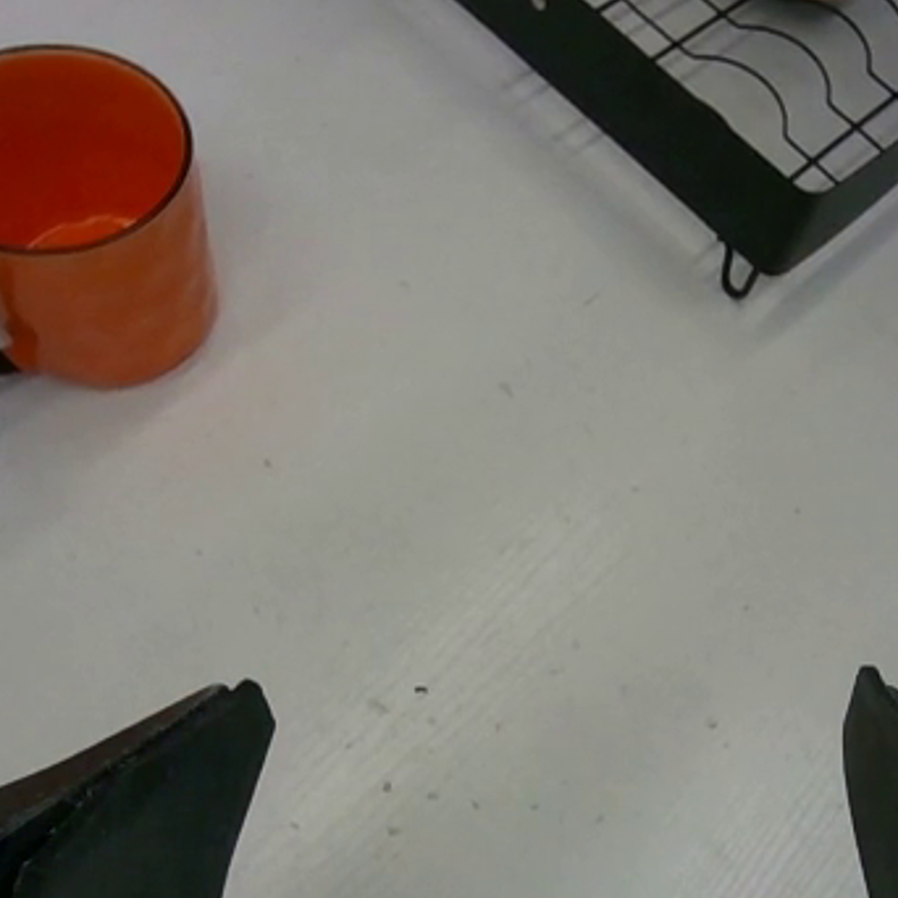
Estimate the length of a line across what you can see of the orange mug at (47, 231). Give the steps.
True size ~ 11.1 cm
Endpoints: (38, 372), (61, 45)
Apparent size = sqrt((61 - 38)**2 + (372 - 45)**2) = 328 px
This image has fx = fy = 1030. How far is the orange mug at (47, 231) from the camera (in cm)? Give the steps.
Depth = focal length * true size / apparent size = 1030 * 11.1 / 328 = 34.9 cm
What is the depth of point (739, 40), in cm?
51.6
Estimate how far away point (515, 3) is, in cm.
44.5
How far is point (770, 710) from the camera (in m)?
0.396
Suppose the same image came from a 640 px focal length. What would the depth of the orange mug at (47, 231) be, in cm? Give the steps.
Depth = focal length * true size / apparent size = 640 * 11.1 / 328 = 21.7 cm
